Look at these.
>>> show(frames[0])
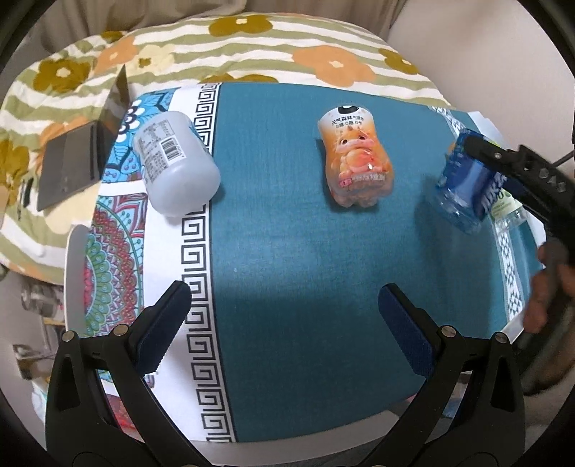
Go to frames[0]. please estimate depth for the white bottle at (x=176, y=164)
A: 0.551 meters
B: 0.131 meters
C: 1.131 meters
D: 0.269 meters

B

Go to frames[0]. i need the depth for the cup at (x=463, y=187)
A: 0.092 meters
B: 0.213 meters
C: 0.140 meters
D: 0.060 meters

C

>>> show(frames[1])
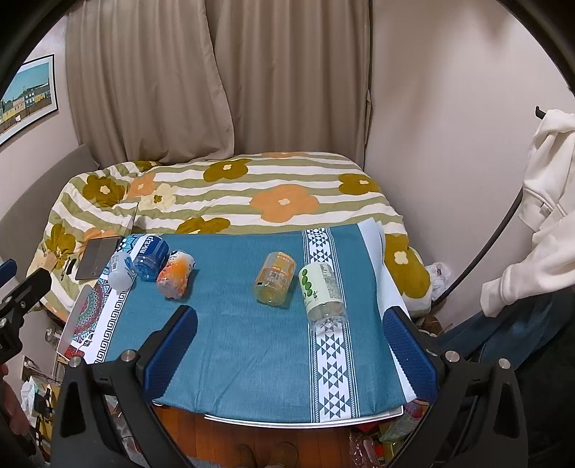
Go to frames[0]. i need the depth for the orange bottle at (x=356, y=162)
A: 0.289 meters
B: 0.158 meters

B

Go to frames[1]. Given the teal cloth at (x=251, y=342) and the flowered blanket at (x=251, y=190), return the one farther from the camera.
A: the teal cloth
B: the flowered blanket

B

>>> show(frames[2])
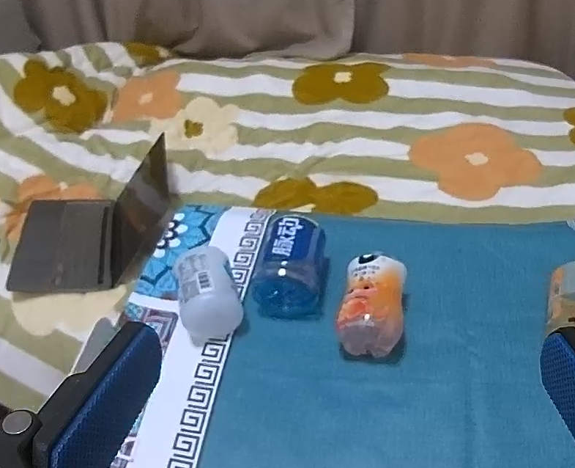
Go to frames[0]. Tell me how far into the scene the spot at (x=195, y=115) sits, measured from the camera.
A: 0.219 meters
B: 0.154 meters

A

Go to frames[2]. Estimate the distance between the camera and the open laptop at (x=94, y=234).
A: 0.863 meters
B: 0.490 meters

A

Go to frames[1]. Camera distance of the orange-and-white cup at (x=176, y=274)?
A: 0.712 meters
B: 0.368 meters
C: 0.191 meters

B

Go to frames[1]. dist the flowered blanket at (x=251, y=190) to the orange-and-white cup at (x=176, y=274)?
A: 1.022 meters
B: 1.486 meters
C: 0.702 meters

C

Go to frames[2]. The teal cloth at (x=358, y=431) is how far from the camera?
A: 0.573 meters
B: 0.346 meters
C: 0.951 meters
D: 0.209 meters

B

